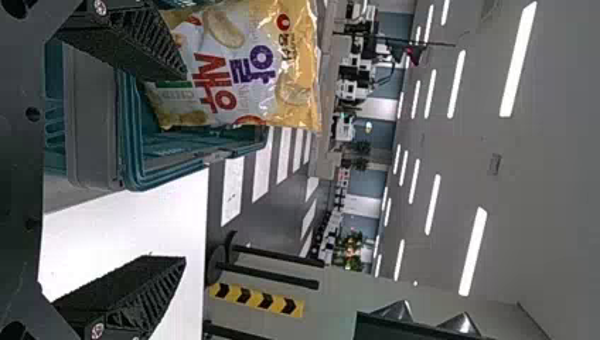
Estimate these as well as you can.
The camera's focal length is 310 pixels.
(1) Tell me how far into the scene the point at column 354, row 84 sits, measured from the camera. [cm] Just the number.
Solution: 885.4
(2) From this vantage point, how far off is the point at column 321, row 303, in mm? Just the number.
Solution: 2517
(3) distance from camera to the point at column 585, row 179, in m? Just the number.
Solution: 2.253
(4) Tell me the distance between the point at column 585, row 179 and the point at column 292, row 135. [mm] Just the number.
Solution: 3352
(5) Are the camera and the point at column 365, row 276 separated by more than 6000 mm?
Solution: no
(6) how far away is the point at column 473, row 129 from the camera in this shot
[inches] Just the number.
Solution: 182.3
